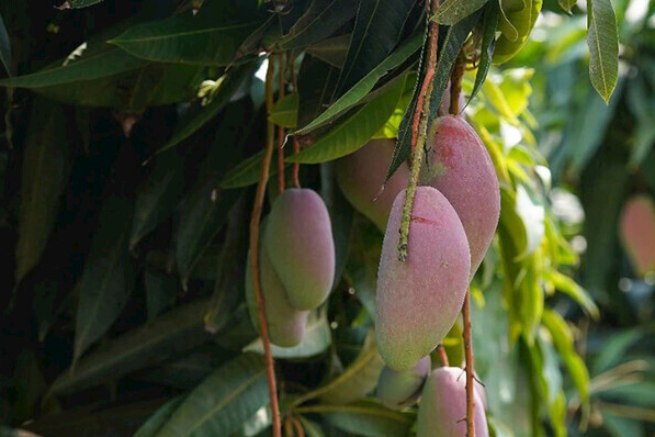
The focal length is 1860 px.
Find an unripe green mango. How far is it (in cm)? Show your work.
Location: (419, 279)
Endpoints: (404, 369), (437, 191)
Apparent size = sqrt((437 - 404)^2 + (369 - 191)^2) = 181 px
Real size ≈ 10.6 cm
Distance = focal length * real size / apparent size = 1860 * 10.6 / 181 = 108.9 cm
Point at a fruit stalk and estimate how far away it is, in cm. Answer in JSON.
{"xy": [258, 291], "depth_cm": 132.0}
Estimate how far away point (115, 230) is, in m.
1.48
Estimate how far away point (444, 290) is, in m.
1.09
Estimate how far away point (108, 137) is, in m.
1.59
